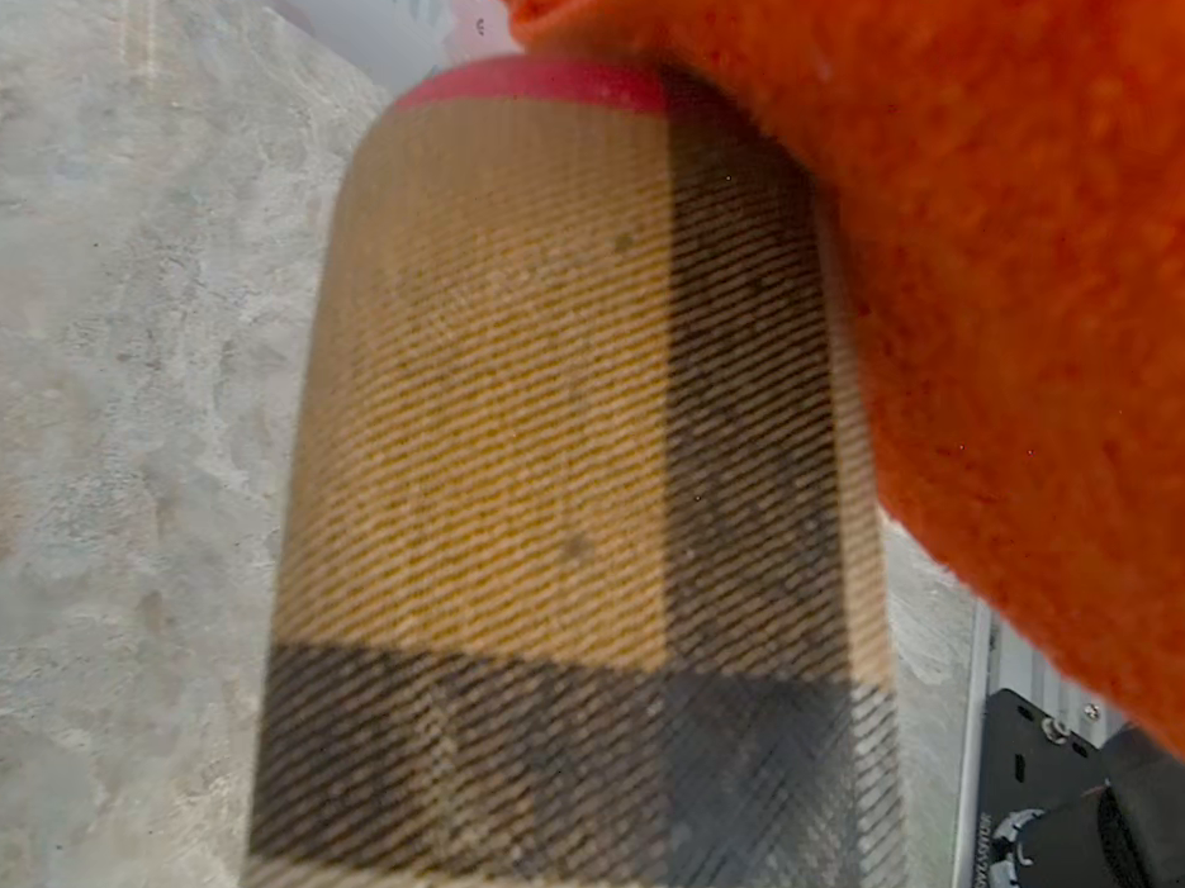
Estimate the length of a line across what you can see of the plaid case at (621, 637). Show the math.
Physical span ≈ 5.0 cm
Opposite edges: (274, 635), (887, 640)
Apparent span = √((887 − 274)² + (640 − 635)²) = 613 px
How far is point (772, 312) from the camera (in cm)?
7.9
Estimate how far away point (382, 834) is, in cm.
6.3
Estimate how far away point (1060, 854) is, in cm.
36.8
